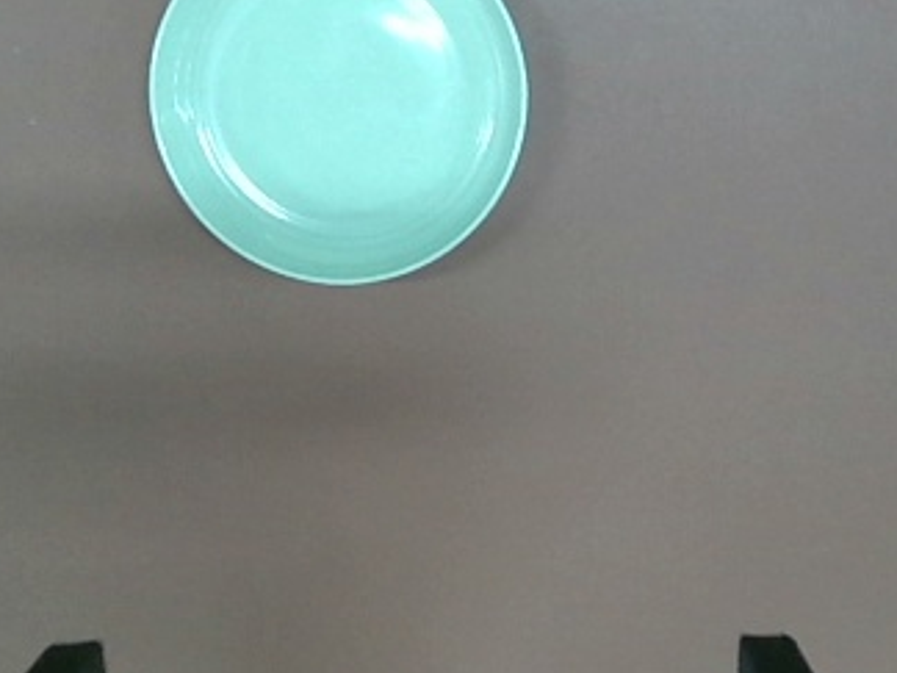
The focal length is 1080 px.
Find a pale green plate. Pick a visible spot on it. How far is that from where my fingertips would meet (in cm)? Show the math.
Where the fingertips would meet: at (423, 657), depth ≈ 16.4 cm
Pale green plate: at (341, 95), depth ≈ 58.3 cm
Forward = object depth - fingertip depth = 58.3 - 16.4 = 41.9 cm
Right of the fingertips ≈ -7.2 cm
Down from the fingertips ≈ -15.3 cm
Total distance = √(forward² + right² + down²) = √(41.9² + (-7.2)² + (-15.3)²) = 45.2 cm
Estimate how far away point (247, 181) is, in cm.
59.1
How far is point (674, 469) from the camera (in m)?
0.624
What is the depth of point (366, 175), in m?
0.590
